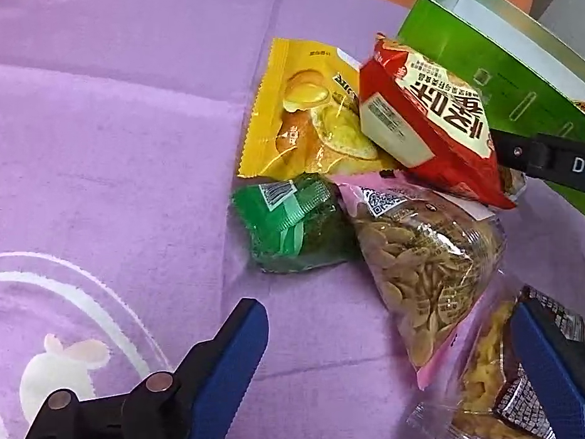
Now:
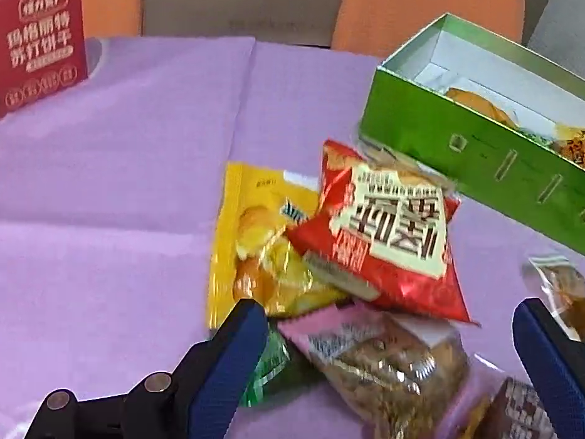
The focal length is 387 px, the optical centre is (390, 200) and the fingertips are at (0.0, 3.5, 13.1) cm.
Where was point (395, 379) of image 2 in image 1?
[443, 245]
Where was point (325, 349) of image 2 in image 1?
[376, 200]
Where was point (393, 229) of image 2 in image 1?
[446, 106]
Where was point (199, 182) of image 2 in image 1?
[231, 60]
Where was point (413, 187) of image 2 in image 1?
[457, 87]
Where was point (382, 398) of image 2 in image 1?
[422, 271]
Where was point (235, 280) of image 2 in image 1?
[280, 131]
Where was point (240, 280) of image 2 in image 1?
[286, 131]
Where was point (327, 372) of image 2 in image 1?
[365, 238]
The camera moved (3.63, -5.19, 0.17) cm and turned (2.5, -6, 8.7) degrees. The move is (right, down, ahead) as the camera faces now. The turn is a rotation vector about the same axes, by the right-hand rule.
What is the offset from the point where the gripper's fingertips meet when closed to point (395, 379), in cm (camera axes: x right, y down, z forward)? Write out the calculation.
Same point in image 1: (443, 245)
Lens distortion: too large to triangulate
Estimated depth ~ 13.8 cm
Right of the camera ~ 0.2 cm
Down from the camera ~ 6.9 cm
Offset = (right, down, depth) - fingertips = (0.2, 6.9, 13.8) - (0.0, 3.5, 13.1) = (0.2, 3.4, 0.7) cm
If I closed now, would that point be between the fingertips? no
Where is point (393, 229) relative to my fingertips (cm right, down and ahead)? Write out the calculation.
Same point in image 1: (446, 106)
Lens distortion: small
Corrected for the turn = (446, 106) rotated by (-2.5, 6, -8.7) degrees = (473, 112)
Parallax in y = 112 - 229 = -117 px
Pixels from centre = 112 - 200 = -88 px
Depth = (focal length * move down - pixels from centre * move ahead) / parallax = (387 * (-5.19) - (-88) * 0.17) / (-117) = (-2008.53 - (-14.96)) / (-117) = -1993.57 / (-117) = 17.0 cm
Right of the camera = (x - centre x) * depth / focal length = (393 - 390) * 17.0 / 387 = 0.1 cm
Down from the camera = (y - centre y) * depth / focal length = (229 - 200) * 17.0 / 387 = 1.3 cm
Offset = (right, down, depth) - fingertips = (0.1, 1.3, 17.0) - (0.0, 3.5, 13.1) = (0.1, -2.2, 3.9) cm
If I closed now, would that point be between the fingertips? no
